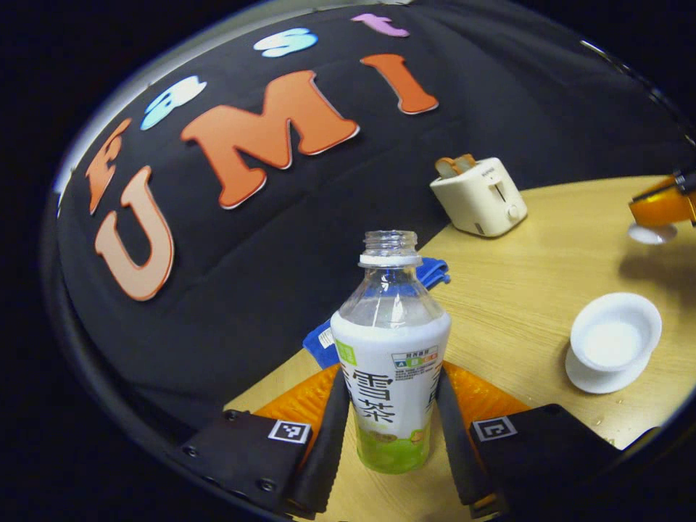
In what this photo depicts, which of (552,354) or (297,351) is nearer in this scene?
(552,354)

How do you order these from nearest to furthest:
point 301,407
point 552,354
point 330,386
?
point 301,407
point 330,386
point 552,354

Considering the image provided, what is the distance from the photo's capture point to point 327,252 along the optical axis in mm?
526

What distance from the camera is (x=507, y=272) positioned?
30.7 cm

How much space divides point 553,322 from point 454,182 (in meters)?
0.360

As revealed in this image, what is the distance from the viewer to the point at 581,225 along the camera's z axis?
0.244m

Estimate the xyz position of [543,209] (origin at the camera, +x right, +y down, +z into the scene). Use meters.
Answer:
(0.430, -0.138, 0.371)

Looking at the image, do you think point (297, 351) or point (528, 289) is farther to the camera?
point (297, 351)

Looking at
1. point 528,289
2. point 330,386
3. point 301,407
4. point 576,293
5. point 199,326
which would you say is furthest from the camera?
point 199,326

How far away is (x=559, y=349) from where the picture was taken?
14.0 centimetres

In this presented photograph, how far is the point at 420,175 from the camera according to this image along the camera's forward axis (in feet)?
1.782

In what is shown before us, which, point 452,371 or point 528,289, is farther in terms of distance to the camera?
point 528,289

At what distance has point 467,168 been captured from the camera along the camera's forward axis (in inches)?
16.98

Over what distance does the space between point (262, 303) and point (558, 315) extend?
21.48 inches

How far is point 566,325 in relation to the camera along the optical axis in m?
0.154

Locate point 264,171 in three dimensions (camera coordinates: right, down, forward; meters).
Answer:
(-0.194, -0.225, 0.465)

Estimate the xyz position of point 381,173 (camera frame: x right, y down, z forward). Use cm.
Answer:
(7.4, -23.8, 51.4)

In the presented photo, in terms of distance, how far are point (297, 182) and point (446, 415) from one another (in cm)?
52.4

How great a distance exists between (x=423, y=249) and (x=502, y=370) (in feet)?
1.456

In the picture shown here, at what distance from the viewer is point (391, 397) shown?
0.303 feet

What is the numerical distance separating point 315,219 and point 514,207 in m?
0.432

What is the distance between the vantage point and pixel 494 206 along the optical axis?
0.384 m

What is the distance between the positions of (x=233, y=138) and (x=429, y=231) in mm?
571
